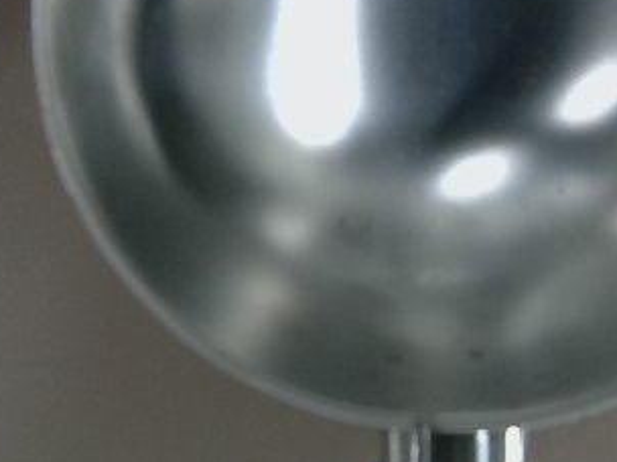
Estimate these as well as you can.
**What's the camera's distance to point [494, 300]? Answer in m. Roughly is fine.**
0.14 m

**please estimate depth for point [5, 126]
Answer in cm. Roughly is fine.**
32 cm

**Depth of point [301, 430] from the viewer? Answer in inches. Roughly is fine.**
17 in

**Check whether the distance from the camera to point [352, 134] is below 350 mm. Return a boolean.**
True

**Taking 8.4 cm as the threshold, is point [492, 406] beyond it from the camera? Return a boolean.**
True

